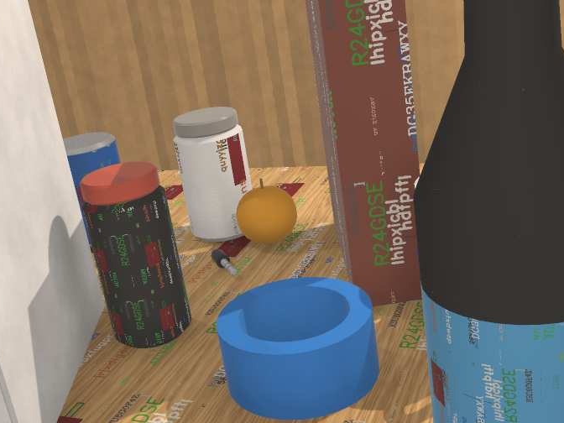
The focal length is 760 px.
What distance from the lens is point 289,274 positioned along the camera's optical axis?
68.1 centimetres

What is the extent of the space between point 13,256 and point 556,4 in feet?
1.172

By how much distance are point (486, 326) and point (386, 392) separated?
236 mm

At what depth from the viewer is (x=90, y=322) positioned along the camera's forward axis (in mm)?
623

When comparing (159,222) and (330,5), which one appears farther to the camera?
(159,222)

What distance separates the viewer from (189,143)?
738 mm

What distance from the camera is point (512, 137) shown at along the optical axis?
254 millimetres

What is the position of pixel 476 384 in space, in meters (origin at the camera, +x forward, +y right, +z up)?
(0.284, 0.071, -0.064)

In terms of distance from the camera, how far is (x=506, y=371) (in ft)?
0.900

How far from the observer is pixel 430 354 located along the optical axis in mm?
306

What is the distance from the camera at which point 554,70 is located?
0.255 meters

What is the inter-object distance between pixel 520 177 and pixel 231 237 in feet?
1.762

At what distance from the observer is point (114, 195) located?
1.781 ft

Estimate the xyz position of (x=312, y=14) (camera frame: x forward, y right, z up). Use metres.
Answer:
(0.613, 0.024, 0.158)

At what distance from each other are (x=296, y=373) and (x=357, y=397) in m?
0.049

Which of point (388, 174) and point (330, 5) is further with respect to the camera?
point (388, 174)
